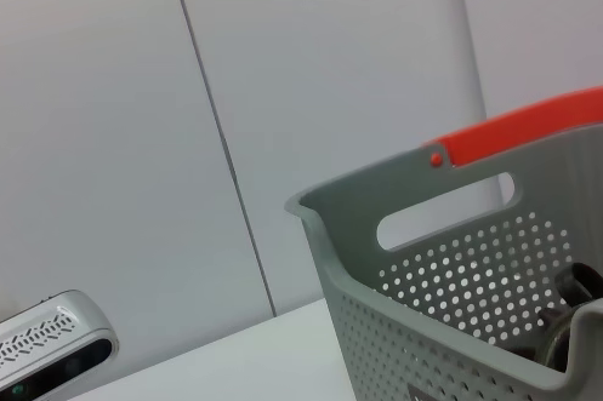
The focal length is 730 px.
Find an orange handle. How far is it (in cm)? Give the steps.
Position in the image: (536, 121)
Endpoints: (516, 110), (526, 142)
Apparent span = sqrt((526 - 516)^2 + (142 - 110)^2) = 34 px
Physical span ≈ 2.4 cm
Depth = focal length * physical span / apparent span = 730 * 2.4 / 34 = 51.5 cm
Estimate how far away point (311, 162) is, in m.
0.842
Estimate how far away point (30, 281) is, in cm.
79.1
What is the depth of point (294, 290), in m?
0.866
